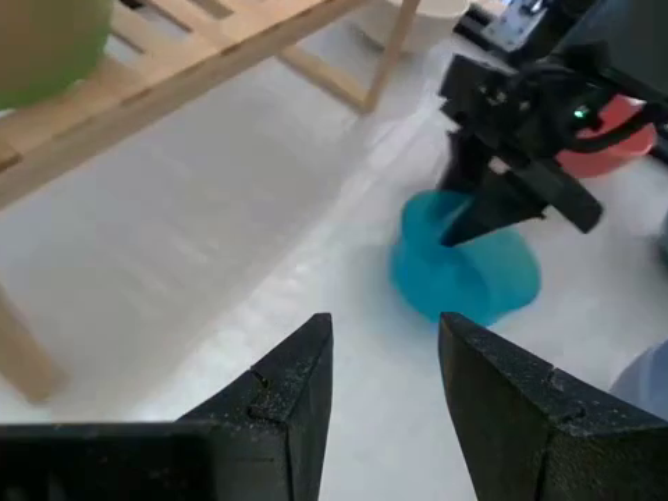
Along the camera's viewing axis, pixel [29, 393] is 24cm out.
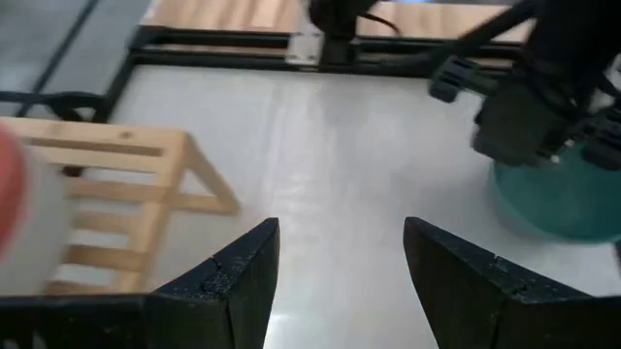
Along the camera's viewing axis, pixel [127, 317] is 3cm out.
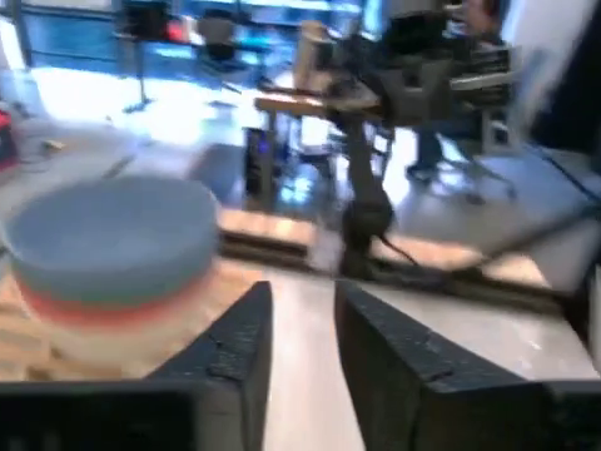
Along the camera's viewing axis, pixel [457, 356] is 7cm out.
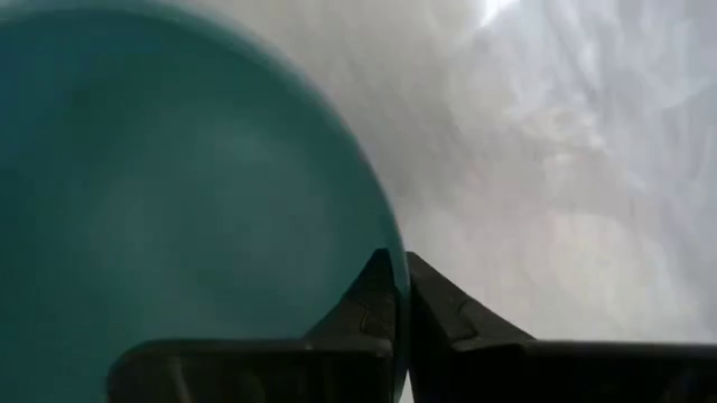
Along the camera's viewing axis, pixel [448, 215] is 16cm out.
